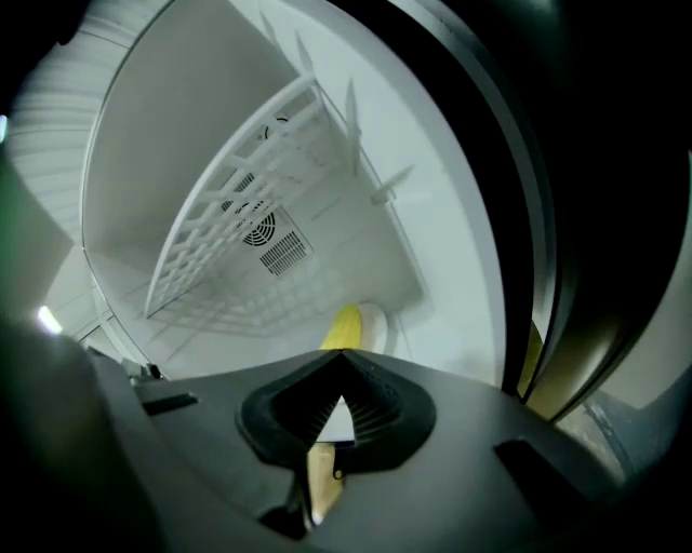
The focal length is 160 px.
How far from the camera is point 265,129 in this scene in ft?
0.639

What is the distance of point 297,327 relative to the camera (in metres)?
0.338

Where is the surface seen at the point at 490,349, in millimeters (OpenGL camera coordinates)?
(90, -48, -76)

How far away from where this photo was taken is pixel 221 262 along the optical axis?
0.291 meters

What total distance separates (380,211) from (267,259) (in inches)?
8.40

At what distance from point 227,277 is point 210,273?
4.2cm

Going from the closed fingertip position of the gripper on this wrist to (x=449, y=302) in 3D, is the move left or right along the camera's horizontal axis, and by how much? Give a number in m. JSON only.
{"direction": "right", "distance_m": 0.092}

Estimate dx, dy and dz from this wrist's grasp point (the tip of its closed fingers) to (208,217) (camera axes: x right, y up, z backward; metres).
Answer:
(-0.114, 0.102, -0.009)

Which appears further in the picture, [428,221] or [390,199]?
[390,199]

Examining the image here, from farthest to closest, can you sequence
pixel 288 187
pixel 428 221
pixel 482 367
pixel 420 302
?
pixel 420 302 > pixel 288 187 > pixel 482 367 > pixel 428 221

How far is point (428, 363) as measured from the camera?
5.99 inches

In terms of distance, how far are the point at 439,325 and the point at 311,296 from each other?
0.222 meters

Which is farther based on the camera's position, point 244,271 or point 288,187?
point 244,271

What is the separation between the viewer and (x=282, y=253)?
279 mm

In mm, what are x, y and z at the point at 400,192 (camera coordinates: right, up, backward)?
(32, 46, -86)

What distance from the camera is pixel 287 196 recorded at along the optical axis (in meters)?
0.228

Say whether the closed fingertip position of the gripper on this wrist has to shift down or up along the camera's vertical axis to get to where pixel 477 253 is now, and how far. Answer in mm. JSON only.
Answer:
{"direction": "up", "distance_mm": 61}

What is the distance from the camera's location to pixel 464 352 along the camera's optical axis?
0.419 ft

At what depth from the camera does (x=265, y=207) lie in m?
0.209

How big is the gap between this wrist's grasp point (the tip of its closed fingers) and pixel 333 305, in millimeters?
205

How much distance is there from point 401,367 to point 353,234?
0.211 m

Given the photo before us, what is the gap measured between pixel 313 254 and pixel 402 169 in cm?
22.7

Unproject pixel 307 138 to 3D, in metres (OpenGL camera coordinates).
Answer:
(-0.032, 0.115, -0.115)

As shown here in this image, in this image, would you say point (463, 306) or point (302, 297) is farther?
point (302, 297)

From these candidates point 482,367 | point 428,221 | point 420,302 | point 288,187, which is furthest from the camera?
point 420,302

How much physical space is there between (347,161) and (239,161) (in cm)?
16.2

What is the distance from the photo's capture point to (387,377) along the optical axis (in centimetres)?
6.8
